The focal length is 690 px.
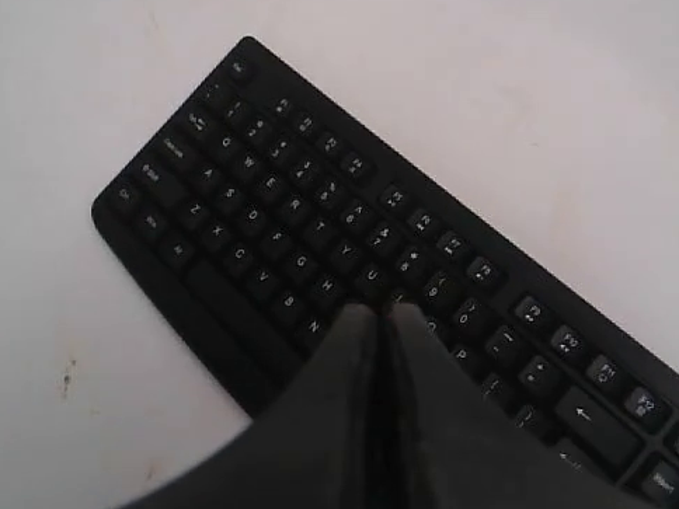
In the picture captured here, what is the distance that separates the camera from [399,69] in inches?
14.90

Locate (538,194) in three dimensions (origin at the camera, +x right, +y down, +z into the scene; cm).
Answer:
(9.9, -3.0, 34.0)

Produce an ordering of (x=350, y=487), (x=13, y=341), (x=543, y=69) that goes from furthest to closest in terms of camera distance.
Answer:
(x=13, y=341)
(x=543, y=69)
(x=350, y=487)

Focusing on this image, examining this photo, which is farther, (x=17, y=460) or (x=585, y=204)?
(x=17, y=460)

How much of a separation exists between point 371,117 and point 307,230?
77mm

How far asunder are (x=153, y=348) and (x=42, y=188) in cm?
13.0

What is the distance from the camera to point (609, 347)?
0.293 metres

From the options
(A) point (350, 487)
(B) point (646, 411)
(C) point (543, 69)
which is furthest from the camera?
(C) point (543, 69)

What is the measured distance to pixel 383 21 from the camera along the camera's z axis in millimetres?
389

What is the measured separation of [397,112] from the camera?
0.373 m

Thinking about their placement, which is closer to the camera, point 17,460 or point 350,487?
point 350,487

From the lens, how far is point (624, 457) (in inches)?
11.13

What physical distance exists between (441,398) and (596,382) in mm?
230

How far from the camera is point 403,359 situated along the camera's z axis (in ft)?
0.316

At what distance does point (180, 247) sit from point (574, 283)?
7.88 inches

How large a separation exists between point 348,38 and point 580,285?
7.46 inches

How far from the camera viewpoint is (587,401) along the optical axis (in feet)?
0.955

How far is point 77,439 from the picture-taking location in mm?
381

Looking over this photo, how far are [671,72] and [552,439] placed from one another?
0.189 meters

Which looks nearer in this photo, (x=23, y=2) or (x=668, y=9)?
(x=668, y=9)

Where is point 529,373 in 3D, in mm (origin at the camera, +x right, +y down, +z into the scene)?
(82, 51, 300)

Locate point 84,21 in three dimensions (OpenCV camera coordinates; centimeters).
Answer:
(-16.6, -15.3, 45.2)

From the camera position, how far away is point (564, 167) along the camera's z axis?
33.9cm
